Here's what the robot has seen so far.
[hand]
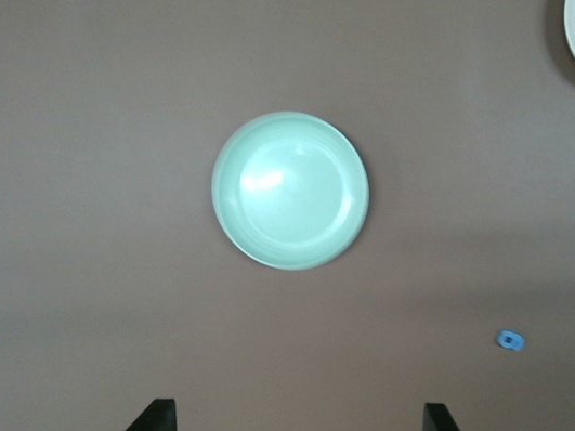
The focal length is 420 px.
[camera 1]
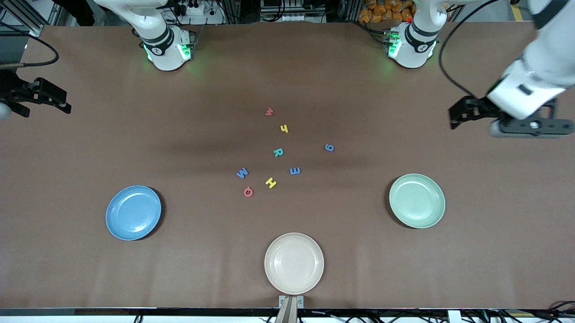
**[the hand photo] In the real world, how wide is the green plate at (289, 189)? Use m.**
About 0.206 m across.

